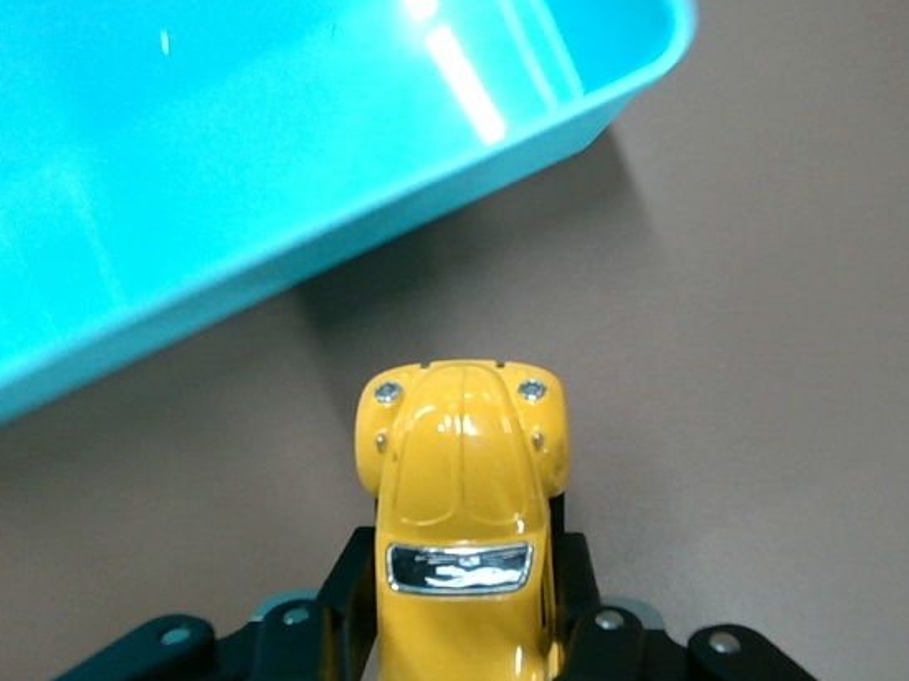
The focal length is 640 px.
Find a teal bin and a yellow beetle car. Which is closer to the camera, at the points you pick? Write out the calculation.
Teal bin: at (212, 121), depth ≈ 26.1 cm
Yellow beetle car: at (461, 443), depth ≈ 13.2 cm
Depths: 13.2 < 26.1
Closer: yellow beetle car
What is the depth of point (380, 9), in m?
0.257
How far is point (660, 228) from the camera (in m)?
0.262
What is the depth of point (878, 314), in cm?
26.4
